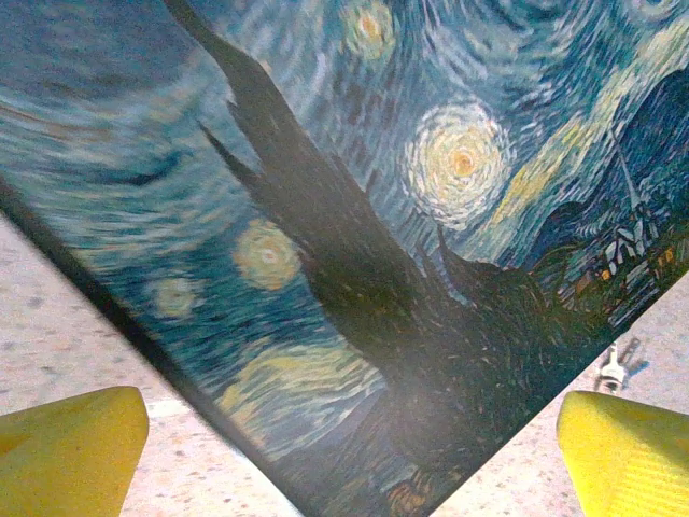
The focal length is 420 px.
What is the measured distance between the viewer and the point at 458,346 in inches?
4.67

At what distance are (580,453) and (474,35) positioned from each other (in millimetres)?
97

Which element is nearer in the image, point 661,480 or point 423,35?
point 661,480

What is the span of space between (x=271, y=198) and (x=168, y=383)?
0.047 metres

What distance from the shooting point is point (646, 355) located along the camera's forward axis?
0.297m

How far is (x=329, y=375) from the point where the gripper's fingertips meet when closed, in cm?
1.4

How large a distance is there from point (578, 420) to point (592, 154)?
0.078 meters

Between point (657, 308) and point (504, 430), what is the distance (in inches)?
9.10

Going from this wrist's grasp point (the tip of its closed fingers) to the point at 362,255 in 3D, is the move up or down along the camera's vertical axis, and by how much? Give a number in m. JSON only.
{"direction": "up", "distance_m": 0.035}

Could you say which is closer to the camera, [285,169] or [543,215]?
[285,169]

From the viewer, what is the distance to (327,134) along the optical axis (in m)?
0.092

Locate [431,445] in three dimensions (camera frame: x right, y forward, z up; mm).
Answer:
(26, 123, -55)

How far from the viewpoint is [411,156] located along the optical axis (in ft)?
0.331

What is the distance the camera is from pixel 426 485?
0.126 meters

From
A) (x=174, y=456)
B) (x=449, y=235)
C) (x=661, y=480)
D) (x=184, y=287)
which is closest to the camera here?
(x=661, y=480)

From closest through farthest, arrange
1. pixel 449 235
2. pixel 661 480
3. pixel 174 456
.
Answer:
pixel 661 480 → pixel 449 235 → pixel 174 456

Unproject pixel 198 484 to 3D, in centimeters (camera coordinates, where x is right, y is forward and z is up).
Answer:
(-6.7, 19.1, -10.4)

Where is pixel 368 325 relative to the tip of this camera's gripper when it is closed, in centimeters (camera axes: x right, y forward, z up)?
(0.5, 1.3, 1.7)

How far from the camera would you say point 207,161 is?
8.4 centimetres

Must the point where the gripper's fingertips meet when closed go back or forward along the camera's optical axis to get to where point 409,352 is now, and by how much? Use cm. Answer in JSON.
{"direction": "forward", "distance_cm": 2.0}

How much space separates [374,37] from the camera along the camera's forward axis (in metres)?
0.092

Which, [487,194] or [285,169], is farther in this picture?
[487,194]

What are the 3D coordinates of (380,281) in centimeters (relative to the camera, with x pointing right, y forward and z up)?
(0.9, 10.5, -0.6)

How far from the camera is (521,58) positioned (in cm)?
10.6

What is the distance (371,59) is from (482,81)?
0.031 meters

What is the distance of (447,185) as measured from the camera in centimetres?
10.6
